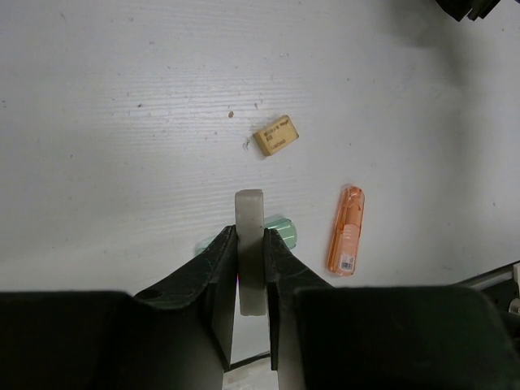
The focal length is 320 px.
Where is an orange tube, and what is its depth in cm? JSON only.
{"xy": [342, 253], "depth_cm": 29.5}
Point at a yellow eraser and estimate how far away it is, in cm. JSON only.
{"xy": [279, 134], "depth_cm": 26.7}
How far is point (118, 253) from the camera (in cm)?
22.9
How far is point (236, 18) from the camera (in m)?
0.26
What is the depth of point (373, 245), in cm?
32.7
